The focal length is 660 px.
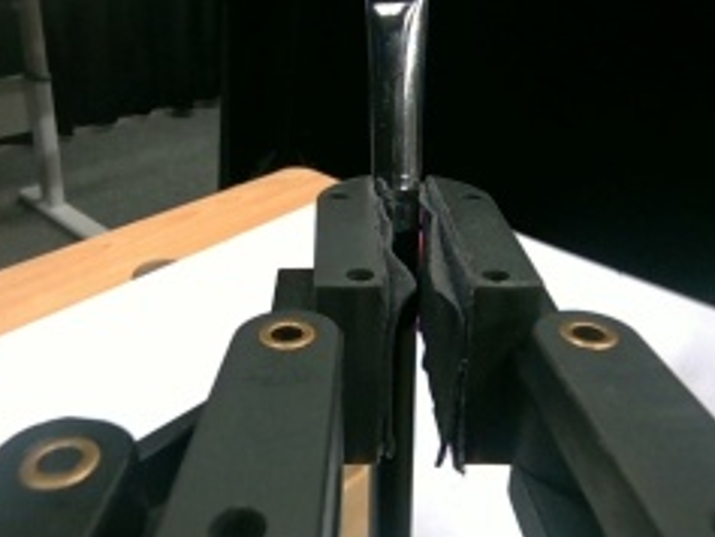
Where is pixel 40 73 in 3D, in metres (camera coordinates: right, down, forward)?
(-0.776, -0.477, 1.588)

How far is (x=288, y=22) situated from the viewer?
1276mm

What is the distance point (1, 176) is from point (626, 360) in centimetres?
225.9

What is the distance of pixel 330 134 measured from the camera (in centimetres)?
127.5

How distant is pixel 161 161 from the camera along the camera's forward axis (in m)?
2.233

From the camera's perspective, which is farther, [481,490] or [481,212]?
[481,490]

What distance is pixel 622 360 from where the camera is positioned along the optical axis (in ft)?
0.234

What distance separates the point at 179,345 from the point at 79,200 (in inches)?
67.02

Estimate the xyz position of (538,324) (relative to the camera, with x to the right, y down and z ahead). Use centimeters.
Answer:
(2.2, 0.7, 7.9)

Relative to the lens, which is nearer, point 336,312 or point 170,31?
point 336,312

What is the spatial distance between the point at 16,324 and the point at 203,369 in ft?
0.463

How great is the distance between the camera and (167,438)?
0.071 metres

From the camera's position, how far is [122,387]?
1.193ft

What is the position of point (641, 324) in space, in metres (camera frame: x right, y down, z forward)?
(0.208, 0.041, 0.482)

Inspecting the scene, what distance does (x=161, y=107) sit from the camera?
2.519 m

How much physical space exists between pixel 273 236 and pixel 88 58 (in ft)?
6.510

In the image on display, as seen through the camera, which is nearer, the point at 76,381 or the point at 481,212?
the point at 481,212

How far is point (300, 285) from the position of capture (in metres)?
0.092

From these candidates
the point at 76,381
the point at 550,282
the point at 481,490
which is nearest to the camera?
the point at 481,490

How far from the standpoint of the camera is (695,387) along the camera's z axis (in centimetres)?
42.4

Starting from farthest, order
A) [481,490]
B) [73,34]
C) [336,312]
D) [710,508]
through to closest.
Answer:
[73,34] > [481,490] > [336,312] > [710,508]

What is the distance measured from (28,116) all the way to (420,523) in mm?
1686
